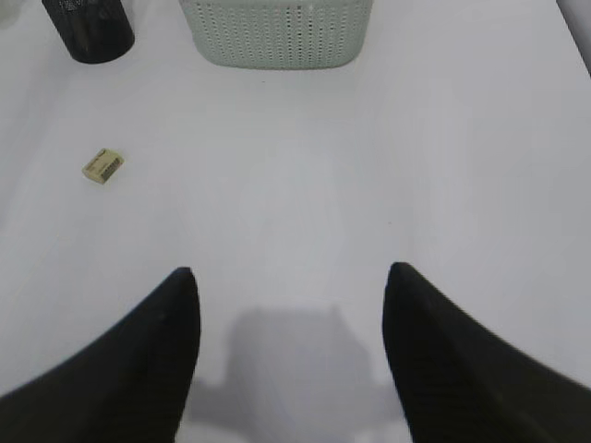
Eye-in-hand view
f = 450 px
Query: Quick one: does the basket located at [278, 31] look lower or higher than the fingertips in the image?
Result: higher
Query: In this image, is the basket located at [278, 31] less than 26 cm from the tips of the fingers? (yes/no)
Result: no
